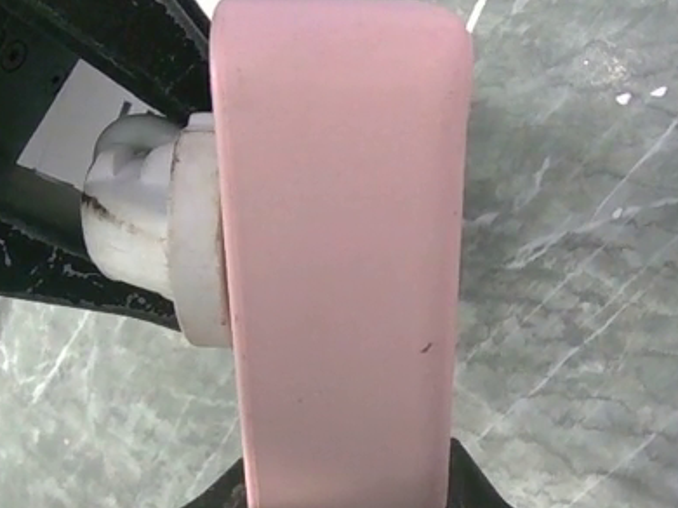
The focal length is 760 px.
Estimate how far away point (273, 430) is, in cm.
9.5
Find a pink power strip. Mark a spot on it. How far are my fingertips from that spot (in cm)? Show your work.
Where the fingertips would meet: at (361, 453), depth ≈ 14.9 cm
Pink power strip: at (338, 70), depth ≈ 7.7 cm
Forward = object depth - fingertip depth = 7.7 - 14.9 = -7.2 cm
Right of the fingertips ≈ 0.0 cm
Down from the fingertips ≈ -4.8 cm
Straight-line distance = √(forward² + right² + down²) = √((-7.2)² + 0.0² + (-4.8)²) = 8.7 cm
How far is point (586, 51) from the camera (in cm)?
23.8
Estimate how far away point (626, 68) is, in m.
0.228
